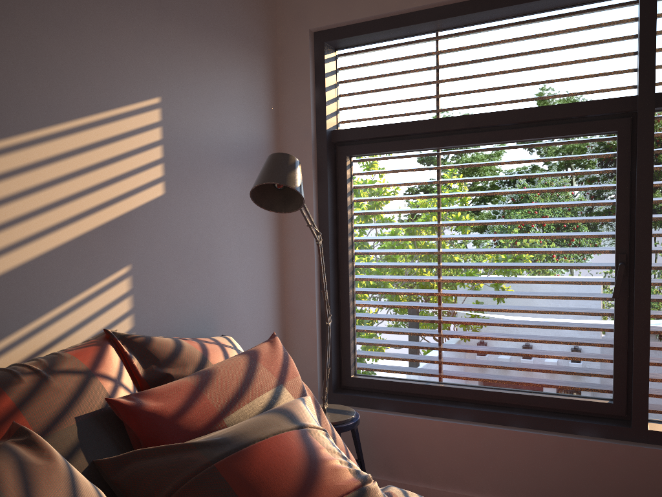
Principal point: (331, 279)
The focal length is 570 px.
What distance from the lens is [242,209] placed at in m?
2.73

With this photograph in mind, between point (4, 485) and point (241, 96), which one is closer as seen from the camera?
point (4, 485)

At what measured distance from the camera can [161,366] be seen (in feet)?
6.02

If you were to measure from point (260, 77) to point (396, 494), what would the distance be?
6.73 feet

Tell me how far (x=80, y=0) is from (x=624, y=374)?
256cm

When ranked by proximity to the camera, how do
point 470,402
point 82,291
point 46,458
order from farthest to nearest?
1. point 470,402
2. point 82,291
3. point 46,458

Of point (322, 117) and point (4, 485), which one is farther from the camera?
point (322, 117)

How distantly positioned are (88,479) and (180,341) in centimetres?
67

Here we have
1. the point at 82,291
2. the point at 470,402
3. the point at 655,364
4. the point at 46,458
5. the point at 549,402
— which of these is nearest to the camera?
the point at 46,458

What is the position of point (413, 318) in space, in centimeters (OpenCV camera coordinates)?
(42, 20, 295)

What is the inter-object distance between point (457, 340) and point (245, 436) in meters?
1.65

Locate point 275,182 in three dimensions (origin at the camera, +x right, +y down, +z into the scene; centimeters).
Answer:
(-19, -33, 193)

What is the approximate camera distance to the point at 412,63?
2.84m

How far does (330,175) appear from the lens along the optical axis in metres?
2.99

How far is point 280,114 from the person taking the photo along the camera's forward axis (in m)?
3.01

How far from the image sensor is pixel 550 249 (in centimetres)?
262

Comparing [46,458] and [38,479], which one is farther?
[46,458]

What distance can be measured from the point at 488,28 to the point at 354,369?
5.98 ft

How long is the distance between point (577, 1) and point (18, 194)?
2337 mm

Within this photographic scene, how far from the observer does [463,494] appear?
2.71 meters

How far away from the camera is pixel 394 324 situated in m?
3.00

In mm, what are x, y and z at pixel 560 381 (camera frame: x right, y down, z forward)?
(1062, 470, 2652)

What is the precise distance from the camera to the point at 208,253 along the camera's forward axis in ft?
8.23
